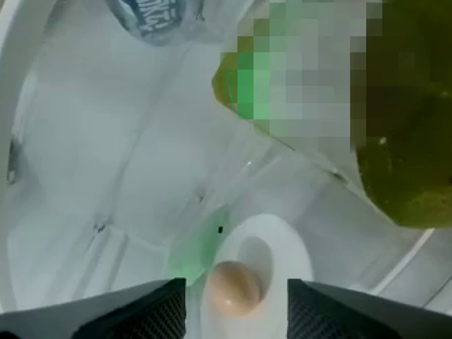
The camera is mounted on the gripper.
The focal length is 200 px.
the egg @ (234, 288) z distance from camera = 16.0 cm
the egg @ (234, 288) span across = 5.1 cm
